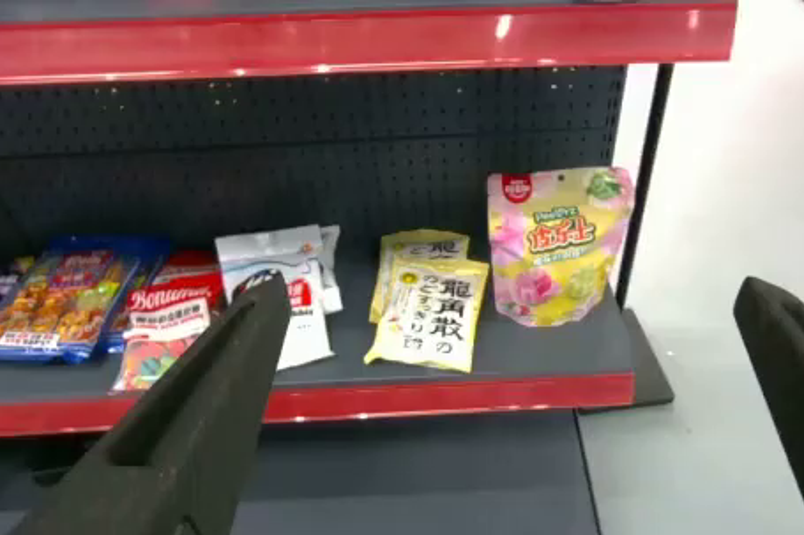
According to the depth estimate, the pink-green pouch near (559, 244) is 70.6 cm from the camera.
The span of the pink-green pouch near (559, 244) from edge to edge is 16.6 cm.
